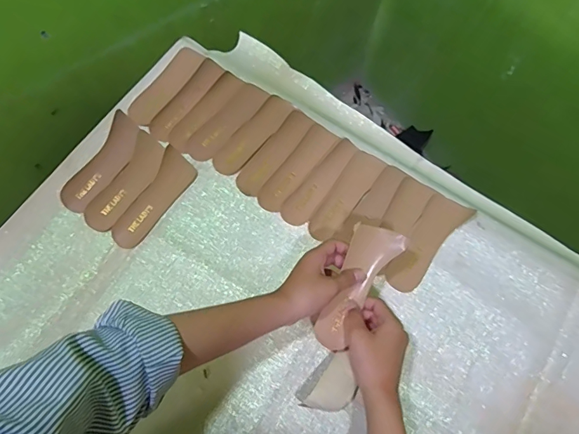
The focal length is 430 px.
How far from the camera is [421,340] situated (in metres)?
0.559

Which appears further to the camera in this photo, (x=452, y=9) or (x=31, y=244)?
(x=452, y=9)

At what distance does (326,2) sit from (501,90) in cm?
47.3

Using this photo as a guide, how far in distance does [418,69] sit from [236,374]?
3.507 feet

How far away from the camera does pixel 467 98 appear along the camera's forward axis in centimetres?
118.4

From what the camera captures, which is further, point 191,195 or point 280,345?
point 191,195

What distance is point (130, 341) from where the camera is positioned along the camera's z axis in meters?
0.362

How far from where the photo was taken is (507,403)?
537 mm

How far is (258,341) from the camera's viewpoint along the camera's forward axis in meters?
0.548

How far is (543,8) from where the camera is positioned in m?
0.886

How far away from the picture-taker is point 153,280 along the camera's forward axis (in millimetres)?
569

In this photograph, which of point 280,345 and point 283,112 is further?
point 283,112

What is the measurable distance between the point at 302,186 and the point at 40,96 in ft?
1.906

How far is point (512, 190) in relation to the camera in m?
1.170

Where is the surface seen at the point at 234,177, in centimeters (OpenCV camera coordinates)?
(-8.0, -5.7, 62.1)

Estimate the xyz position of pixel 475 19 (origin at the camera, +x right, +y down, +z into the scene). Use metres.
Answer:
(0.426, -0.454, 1.029)

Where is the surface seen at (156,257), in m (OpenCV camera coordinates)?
(-0.181, 0.056, 0.580)

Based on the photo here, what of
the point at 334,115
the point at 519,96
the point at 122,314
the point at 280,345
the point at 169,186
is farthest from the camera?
the point at 519,96

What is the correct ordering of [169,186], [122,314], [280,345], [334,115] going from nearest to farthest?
[122,314], [280,345], [169,186], [334,115]

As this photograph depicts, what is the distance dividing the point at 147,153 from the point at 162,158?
2.4 cm

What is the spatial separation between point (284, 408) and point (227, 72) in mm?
479

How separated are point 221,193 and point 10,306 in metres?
0.314

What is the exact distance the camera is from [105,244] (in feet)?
1.898
